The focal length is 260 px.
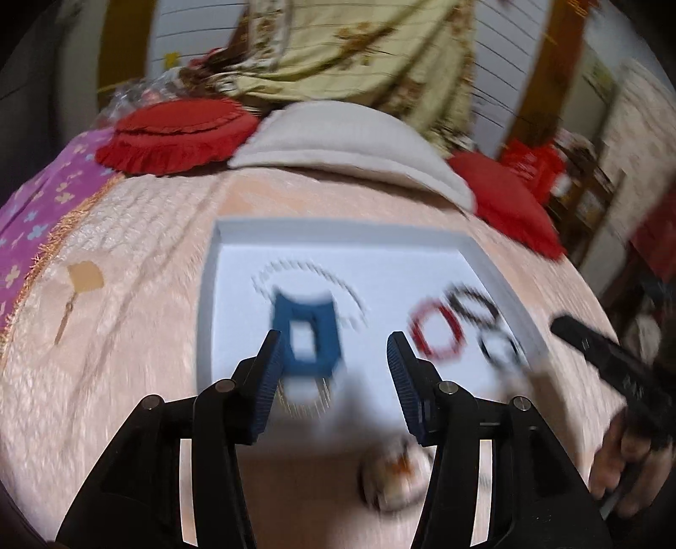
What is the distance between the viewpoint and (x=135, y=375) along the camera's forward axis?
0.455ft

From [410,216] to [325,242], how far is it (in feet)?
0.581

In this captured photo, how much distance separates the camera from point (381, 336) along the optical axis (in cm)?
22.3

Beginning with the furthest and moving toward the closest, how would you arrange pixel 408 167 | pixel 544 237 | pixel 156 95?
pixel 156 95
pixel 544 237
pixel 408 167

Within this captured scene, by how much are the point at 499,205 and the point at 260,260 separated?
1.668 ft

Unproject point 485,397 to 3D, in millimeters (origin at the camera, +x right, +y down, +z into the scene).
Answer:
(142, 114, 196)

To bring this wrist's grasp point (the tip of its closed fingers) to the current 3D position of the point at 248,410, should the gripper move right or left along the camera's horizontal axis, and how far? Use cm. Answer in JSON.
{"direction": "left", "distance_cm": 2.7}

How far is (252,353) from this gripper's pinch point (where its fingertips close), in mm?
86

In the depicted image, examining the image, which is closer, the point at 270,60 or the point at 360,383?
the point at 360,383

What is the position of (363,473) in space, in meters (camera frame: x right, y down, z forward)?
(0.020, 0.132, 0.138)

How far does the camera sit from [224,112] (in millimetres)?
369

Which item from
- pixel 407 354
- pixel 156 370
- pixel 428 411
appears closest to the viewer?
pixel 428 411

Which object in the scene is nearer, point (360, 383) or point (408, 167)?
point (360, 383)

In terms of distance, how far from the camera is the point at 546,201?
0.880 metres

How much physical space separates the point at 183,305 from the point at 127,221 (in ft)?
0.579

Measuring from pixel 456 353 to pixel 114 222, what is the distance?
426 mm

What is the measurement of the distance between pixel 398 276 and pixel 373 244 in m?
0.051

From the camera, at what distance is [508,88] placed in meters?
0.816

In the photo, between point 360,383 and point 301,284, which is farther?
point 301,284

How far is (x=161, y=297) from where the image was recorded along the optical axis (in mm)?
186

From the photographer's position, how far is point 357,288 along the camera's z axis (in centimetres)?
25.7

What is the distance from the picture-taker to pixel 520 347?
0.817 feet

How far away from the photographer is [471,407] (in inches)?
2.45

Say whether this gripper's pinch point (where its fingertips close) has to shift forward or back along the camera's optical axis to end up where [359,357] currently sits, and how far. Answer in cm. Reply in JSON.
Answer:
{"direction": "forward", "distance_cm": 7.3}

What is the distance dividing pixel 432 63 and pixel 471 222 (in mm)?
730

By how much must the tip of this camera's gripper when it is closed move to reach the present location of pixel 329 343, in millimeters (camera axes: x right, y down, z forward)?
(-3, 10, 42)

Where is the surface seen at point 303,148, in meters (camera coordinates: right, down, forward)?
(-0.048, -0.204, 0.375)
